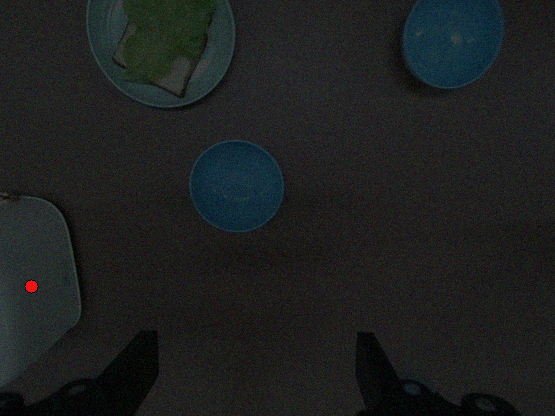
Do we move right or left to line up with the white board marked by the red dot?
Left!
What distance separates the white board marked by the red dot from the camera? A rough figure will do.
Its depth is about 437 mm.
